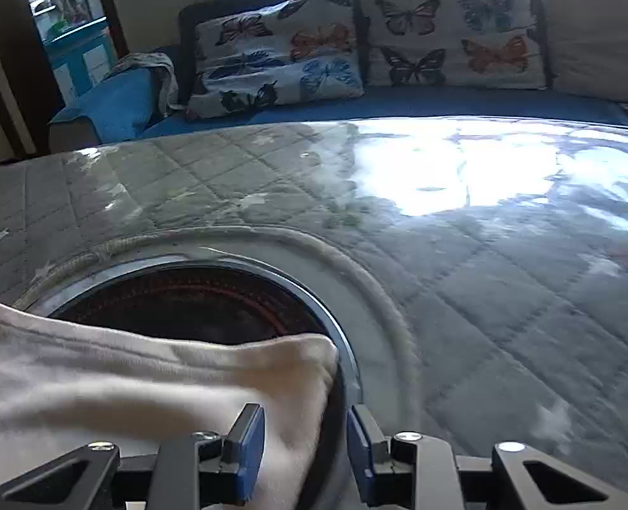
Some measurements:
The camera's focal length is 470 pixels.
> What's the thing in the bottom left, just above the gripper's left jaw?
a cream cloth
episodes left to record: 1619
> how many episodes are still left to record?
1619 episodes
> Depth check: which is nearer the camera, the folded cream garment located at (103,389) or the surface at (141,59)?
folded cream garment located at (103,389)
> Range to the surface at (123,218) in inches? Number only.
14.7
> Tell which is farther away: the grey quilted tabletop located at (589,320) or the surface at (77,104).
surface at (77,104)
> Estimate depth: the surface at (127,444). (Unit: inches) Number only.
7.8
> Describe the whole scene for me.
A two-jawed gripper is over a shiny grey surface with a quilted diamond pattern, next to a cream cloth lying over a dark round area with a pale rim. Behind it is a blue sofa with butterfly-print cushions. Bright light reflects off the right side of the surface.
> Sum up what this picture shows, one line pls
A gripper's view of a cream cloth on a glossy grey quilted-pattern table, with a blue sofa and patterned cushions behind.
